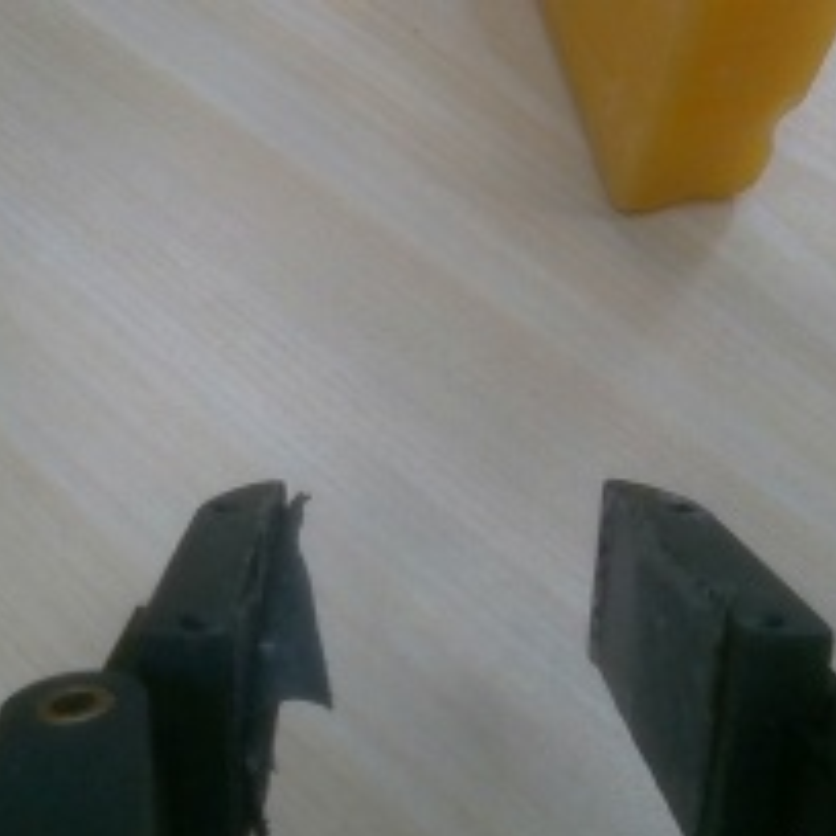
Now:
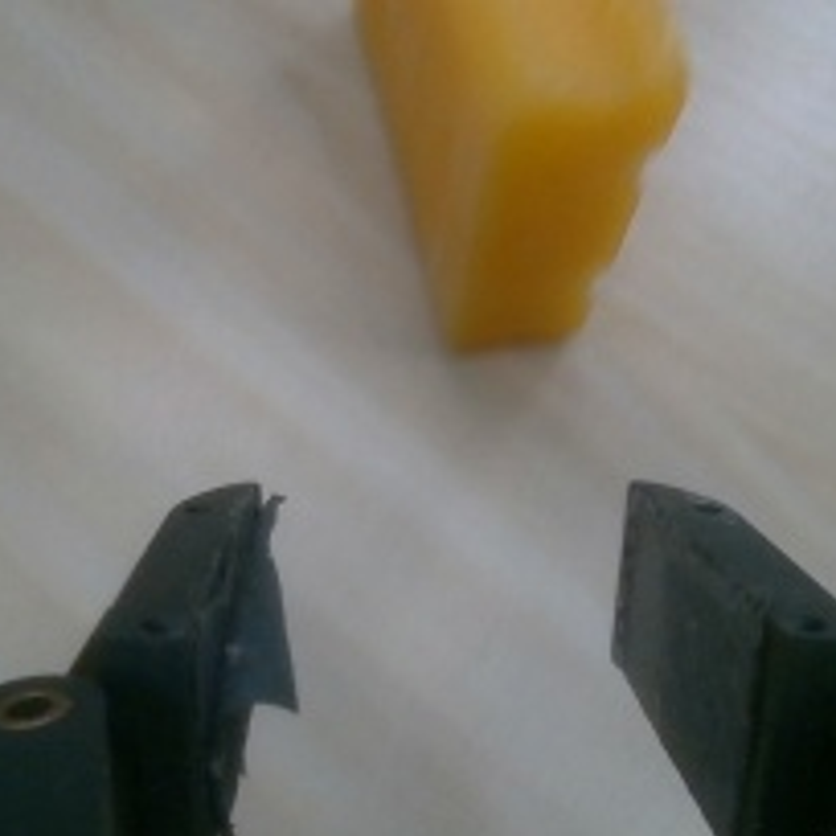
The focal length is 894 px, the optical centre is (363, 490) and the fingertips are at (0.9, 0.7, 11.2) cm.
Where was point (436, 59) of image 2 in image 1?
out of view
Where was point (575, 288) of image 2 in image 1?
[757, 136]
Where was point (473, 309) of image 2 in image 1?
[647, 168]
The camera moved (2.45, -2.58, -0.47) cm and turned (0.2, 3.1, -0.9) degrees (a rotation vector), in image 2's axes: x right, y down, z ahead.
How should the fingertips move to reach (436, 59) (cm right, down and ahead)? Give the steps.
Match in image 1: out of view, so can't triangulate
Depth ≈ 15.4 cm
Right of the camera = (x - centre x) · depth / focal length = (436 - 363) · 15.4 / 894 = 1.3 cm
Down from the camera = (y - centre y) · depth / focal length = (59 - 490) · 15.4 / 894 = -7.4 cm
Offset = (right, down, depth) - fingertips = (1.3, -7.4, 15.4) - (0.9, 0.7, 11.2) = (0.4, -8.1, 4.2) cm
Would the fingertips close on that exact spot? no
